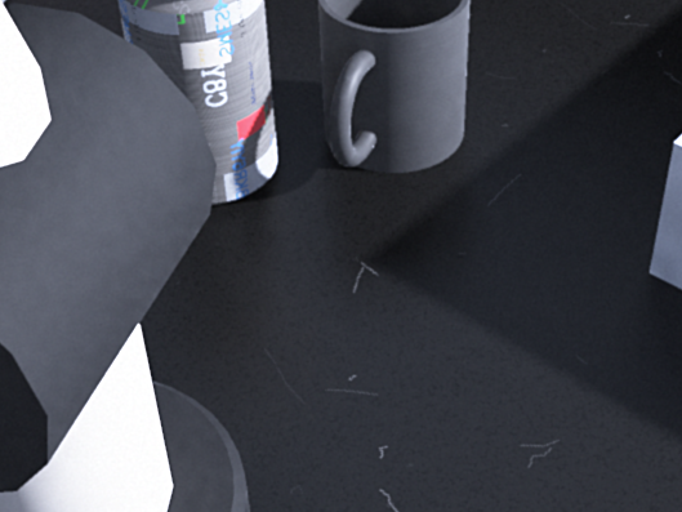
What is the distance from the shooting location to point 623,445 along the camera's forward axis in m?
0.485

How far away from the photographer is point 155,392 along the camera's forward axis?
468mm

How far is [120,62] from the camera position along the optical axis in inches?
13.62

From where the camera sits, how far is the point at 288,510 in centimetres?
46.8

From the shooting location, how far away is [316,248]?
57.7 cm

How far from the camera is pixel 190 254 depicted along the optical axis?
0.576 m

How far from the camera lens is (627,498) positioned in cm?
46.7

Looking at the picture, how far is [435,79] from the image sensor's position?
0.585 meters

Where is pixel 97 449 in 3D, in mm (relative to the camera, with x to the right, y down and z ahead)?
(-73, 58, 371)

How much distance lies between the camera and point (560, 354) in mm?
522

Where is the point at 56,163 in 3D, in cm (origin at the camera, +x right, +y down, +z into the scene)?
(-7.3, -2.4, 31.6)
